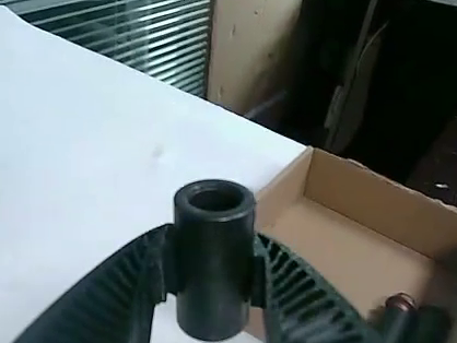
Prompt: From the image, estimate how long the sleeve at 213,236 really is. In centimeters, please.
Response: 4.4 cm.

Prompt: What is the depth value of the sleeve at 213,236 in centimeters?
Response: 12.0 cm.

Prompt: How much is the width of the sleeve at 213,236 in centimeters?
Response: 2.0 cm.

